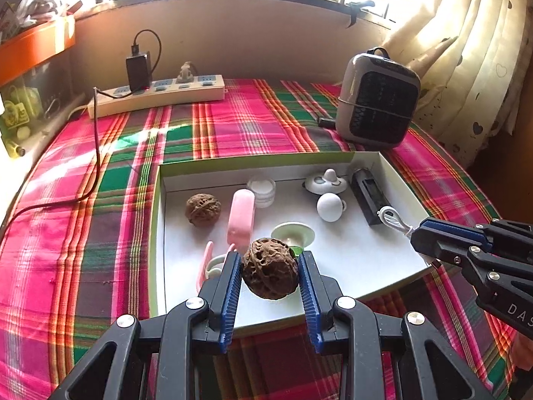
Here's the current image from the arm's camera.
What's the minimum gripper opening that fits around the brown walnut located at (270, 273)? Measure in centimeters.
2.6 centimeters, roughly.
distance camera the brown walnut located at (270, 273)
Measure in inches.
It's roughly 4.0 inches from the lens.
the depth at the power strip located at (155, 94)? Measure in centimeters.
Depth: 32.7 centimeters.
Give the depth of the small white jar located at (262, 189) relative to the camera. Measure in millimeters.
Maybe 207 millimeters.
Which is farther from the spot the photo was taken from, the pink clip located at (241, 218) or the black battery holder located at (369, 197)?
I think the black battery holder.
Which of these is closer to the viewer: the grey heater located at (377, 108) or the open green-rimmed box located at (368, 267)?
It's the open green-rimmed box.
